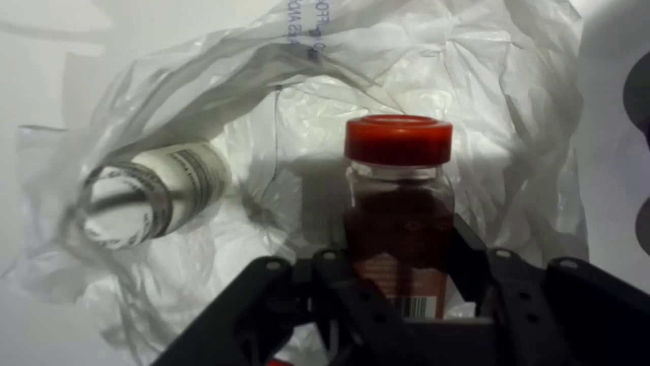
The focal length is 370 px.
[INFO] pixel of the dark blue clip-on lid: Not in view
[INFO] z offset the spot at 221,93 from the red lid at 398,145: 6.4 cm
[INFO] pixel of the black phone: No black phone in this image
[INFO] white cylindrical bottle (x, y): 185,175
